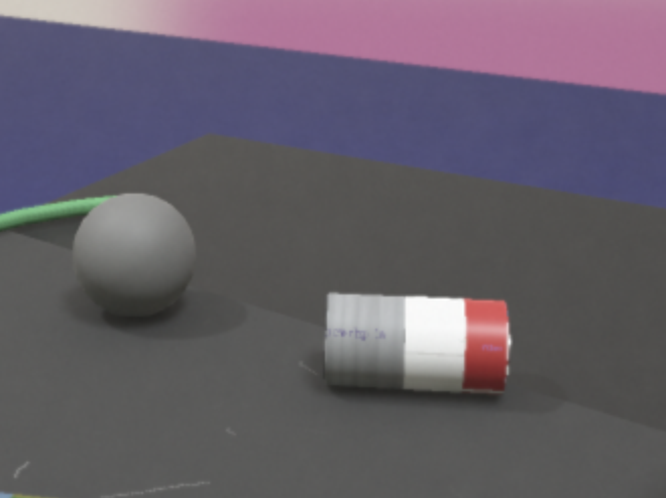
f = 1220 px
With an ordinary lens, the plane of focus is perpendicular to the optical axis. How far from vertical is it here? 21°
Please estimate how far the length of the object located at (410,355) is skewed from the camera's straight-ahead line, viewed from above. 88°
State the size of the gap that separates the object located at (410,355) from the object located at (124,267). 51 mm
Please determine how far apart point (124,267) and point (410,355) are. 94 mm
